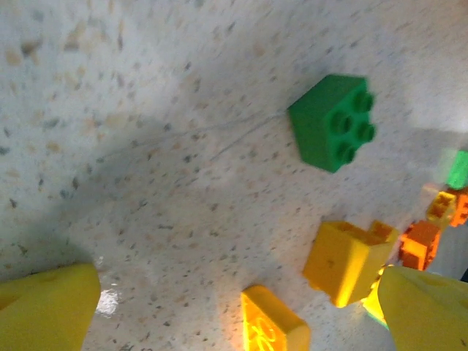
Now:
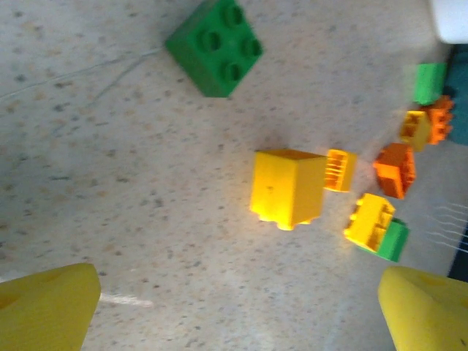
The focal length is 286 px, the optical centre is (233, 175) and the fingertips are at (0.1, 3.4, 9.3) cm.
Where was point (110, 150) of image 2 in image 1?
[214, 204]
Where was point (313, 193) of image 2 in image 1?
[369, 278]
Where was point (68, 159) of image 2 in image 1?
[178, 208]
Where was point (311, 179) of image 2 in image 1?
[374, 265]
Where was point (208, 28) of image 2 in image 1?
[344, 112]
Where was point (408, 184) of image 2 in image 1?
[428, 262]
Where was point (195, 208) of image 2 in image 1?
[260, 266]
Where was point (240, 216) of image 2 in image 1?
[291, 276]
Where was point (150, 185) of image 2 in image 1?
[233, 241]
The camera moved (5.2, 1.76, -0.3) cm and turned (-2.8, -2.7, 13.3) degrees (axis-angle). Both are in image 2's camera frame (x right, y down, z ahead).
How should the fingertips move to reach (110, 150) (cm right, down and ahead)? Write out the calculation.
Match in image 1: (214, 204)
Lens distortion: small
With the camera's turn undone = (214, 204) rotated by (2.8, 2.7, -13.3) degrees = (233, 192)
Disparity in x = 233 − 110 = 123 px
Pixels from centre = 233 − 233 = 0 px
Depth = (focal length × move right − pixels from centre × move ahead) / disparity = (286 × 5.2 − 0 × (-0.3)) / 123 = (1487.2 − 0) / 123 = 1487.2 / 123 = 12.1 cm
Right of the camera = (x − centre x) × depth / focal length = (110 − 233) × 12.1 / 286 = -5.2 cm
Down from the camera = (y − centre y) × depth / focal length = (150 − 175) × 12.1 / 286 = -1.1 cm
From the fingertips = (right, down, depth) − fingertips = (-5.2, -1.1, 12.1) − (0.1, 3.4, 9.3) = (-5.3, -4.5, 2.8) cm
Between the fingers? no
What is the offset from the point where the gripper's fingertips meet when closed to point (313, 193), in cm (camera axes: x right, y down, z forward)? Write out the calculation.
Match in image 1: (369, 278)
Lens distortion: small
With the camera's turn undone = (369, 278) rotated by (2.8, 2.7, -13.3) degrees = (403, 229)
Disparity in x = 403 − 313 = 90 px
Pixels from centre = 403 − 233 = 170 px
Depth = (focal length × move right − pixels from centre × move ahead) / disparity = (286 × 5.2 − 170 × (-0.3)) / 90 = (1487.2 − (-51)) / 90 = 1538.2 / 90 = 17.1 cm
Right of the camera = (x − centre x) × depth / focal length = (313 − 233) × 17.1 / 286 = 4.8 cm
Down from the camera = (y − centre y) × depth / focal length = (193 − 175) × 17.1 / 286 = 1.1 cm
From the fingertips = (right, down, depth) − fingertips = (4.8, 1.1, 17.1) − (0.1, 3.4, 9.3) = (4.7, -2.3, 7.8) cm
Between the fingers? no
